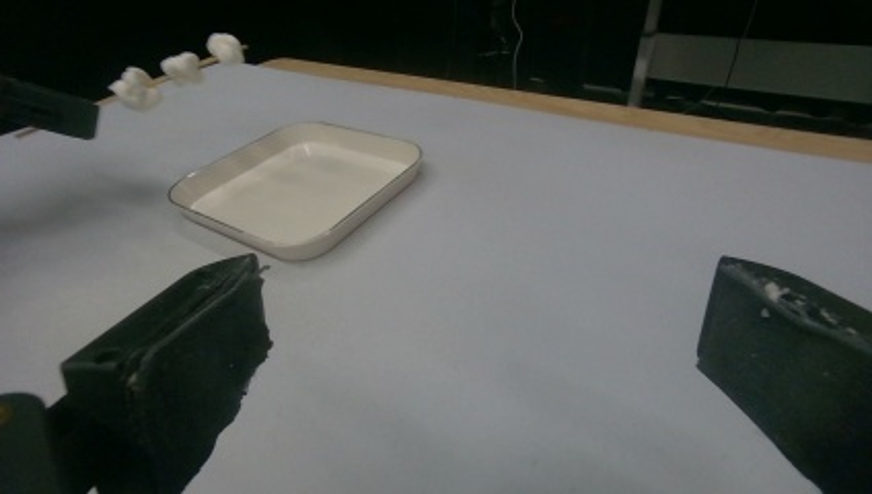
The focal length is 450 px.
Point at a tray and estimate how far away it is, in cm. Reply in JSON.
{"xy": [309, 248], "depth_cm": 26.9}
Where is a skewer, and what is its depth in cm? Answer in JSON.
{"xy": [175, 66], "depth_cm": 29.2}
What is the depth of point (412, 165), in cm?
32.9
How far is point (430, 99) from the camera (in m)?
0.484
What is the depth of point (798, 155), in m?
0.340
